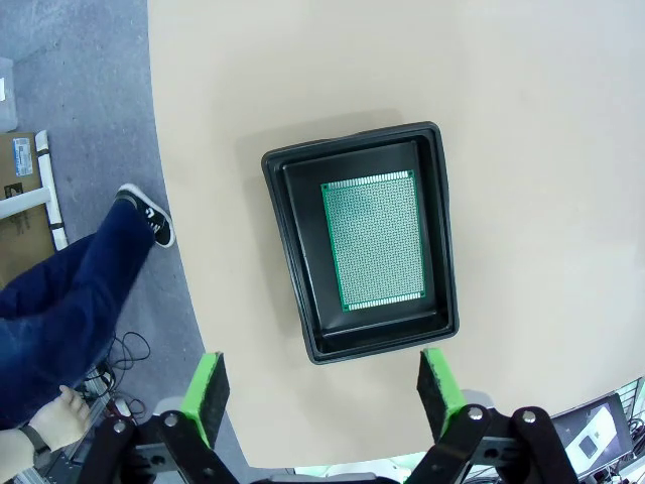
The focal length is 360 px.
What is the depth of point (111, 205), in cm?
114.7
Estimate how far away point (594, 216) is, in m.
0.311
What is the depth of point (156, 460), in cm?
10.0
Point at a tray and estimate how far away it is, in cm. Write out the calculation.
Location: (293, 253)
Edges: (287, 258), (450, 227)
Size in the image = sqrt((450 - 287)^2 + (258 - 227)^2) = 166 px
Actual size ≈ 13.4 cm
Depth = focal length * actual size / size in the image = 360 * 13.4 / 166 = 29.1 cm
